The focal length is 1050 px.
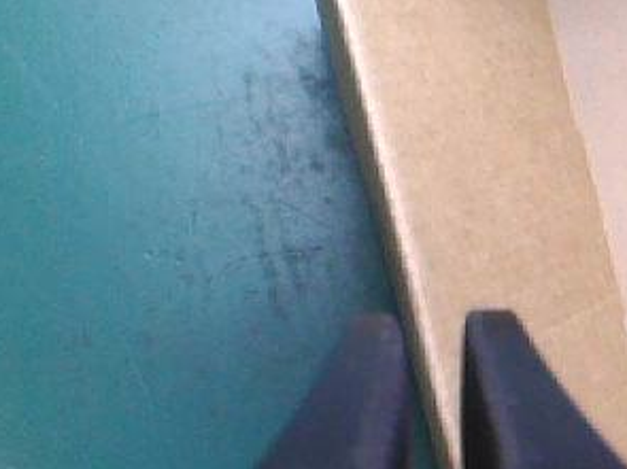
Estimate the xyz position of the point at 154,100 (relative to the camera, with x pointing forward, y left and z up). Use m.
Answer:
(0.351, 0.052, 0.044)

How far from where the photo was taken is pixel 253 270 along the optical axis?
348mm

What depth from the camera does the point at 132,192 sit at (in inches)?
13.78

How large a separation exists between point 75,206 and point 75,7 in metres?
0.066

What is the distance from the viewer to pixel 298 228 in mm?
349

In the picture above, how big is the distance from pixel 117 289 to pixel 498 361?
259mm

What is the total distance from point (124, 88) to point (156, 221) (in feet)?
0.149

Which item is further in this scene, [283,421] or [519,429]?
[283,421]

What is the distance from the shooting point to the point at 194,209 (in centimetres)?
34.9

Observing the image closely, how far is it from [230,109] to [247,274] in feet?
0.180

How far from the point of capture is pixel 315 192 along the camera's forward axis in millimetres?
349

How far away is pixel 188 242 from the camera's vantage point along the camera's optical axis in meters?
0.349

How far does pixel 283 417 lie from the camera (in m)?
0.346

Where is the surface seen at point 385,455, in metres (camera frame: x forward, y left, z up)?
(0.089, -0.006, -0.018)

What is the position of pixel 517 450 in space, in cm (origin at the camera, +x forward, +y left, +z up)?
(8.7, -1.7, -1.8)

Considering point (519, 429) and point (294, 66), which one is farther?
point (294, 66)

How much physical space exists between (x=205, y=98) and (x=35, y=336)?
9.1 centimetres

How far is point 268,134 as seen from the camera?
1.149ft

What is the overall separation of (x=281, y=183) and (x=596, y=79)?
10.8 cm

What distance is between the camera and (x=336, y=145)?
350mm
